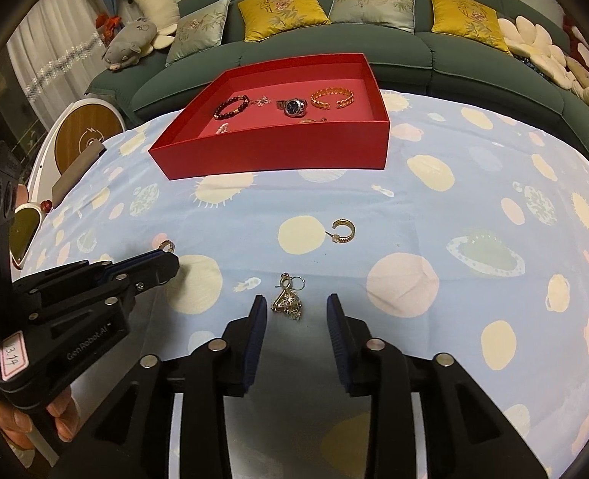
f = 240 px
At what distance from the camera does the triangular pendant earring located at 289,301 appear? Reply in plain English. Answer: The distance from the camera to the triangular pendant earring located at 289,301 comes out to 14.4 cm.
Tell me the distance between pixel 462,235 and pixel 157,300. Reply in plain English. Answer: The estimated distance from pixel 157,300 to pixel 462,235 is 24.4 cm.
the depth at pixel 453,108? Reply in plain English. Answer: The estimated depth of pixel 453,108 from the camera is 23.4 cm.
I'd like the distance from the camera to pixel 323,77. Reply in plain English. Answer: In camera coordinates, pixel 323,77 has a depth of 32.0 cm.
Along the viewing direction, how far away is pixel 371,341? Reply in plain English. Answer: From the look of it, pixel 371,341 is 7.7 cm from the camera.
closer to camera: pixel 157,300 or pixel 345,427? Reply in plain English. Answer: Depth-wise, of pixel 157,300 and pixel 345,427, the nearer is pixel 345,427.
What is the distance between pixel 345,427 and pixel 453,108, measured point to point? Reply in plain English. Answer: In the real scene, pixel 345,427 and pixel 453,108 are separated by 37.2 cm, point to point.
